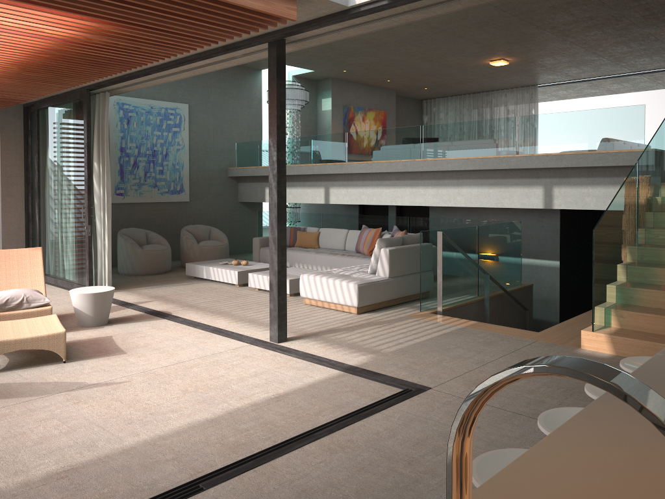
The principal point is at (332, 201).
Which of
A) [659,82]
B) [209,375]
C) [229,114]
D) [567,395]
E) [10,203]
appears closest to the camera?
[567,395]

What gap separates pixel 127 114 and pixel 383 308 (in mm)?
6789

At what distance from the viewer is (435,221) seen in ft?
33.0

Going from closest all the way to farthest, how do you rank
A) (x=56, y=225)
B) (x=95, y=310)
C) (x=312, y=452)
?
(x=312, y=452), (x=95, y=310), (x=56, y=225)

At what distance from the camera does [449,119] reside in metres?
17.5

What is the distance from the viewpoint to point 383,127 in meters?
16.0

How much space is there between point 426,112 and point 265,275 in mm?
11304

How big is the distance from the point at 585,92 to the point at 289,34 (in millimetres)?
14200

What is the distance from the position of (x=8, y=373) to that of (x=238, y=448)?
100 inches

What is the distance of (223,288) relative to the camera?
8608mm

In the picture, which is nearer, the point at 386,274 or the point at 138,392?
the point at 138,392

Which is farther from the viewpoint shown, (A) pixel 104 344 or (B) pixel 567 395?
(A) pixel 104 344

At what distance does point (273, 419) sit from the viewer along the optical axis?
3780 mm

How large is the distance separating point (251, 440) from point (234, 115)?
10266mm

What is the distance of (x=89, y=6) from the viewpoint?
3959 mm

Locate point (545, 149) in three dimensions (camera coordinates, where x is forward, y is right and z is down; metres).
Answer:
(8.07, 2.99, -0.72)

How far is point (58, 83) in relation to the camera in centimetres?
683

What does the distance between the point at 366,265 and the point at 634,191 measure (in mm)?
3568

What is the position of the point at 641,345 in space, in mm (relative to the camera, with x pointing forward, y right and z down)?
(4982, 2687, 1250)

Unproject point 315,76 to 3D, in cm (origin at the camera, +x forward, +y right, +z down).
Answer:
(1443, -43, -312)

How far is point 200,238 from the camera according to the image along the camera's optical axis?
11.2m

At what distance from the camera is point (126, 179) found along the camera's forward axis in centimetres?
1114

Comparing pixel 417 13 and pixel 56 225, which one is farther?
pixel 56 225
